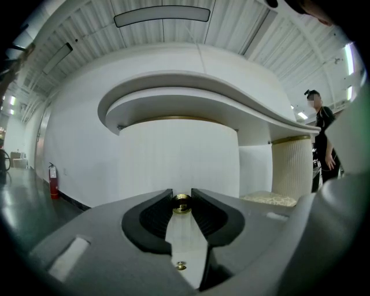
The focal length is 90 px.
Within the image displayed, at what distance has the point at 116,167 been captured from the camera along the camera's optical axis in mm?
607

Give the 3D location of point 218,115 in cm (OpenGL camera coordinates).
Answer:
(7.0, 6.2, -16.4)

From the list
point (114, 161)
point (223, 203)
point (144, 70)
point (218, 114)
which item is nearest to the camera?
point (223, 203)

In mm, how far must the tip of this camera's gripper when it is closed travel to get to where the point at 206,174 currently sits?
36

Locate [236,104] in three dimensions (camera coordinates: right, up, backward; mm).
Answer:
(96, 78, -138)

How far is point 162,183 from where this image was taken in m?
0.12

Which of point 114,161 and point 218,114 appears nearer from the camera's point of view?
point 218,114

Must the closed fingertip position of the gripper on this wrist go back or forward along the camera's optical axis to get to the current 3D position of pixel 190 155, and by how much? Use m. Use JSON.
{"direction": "forward", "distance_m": 0.020}

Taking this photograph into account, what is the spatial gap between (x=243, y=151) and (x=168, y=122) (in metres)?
0.81

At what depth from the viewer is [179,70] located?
3.75 inches

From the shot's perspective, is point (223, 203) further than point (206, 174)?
No

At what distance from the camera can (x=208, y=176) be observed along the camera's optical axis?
5.16 inches

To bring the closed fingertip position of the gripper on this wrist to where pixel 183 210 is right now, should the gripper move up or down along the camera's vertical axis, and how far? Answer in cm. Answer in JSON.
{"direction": "down", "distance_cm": 3.2}

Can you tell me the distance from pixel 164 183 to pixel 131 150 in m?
0.07

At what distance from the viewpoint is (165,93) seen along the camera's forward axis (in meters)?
0.11

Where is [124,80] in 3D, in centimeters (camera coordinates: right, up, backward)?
(-9.0, 10.0, -9.7)

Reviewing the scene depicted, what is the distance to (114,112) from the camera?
0.14 metres

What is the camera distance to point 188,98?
11.8 centimetres

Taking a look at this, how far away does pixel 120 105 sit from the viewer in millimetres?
123

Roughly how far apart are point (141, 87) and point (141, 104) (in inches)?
1.02

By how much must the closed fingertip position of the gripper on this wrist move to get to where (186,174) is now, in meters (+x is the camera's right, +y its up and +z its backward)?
(-0.004, 0.012, -0.015)

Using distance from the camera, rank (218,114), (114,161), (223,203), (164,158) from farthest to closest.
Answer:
(114,161) > (218,114) > (164,158) > (223,203)

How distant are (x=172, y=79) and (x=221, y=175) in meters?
0.17

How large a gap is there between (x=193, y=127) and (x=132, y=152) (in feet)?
0.35

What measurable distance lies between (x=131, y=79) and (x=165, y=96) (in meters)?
0.06

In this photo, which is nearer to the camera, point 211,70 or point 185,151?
point 185,151

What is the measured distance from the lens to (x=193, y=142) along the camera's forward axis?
0.13m
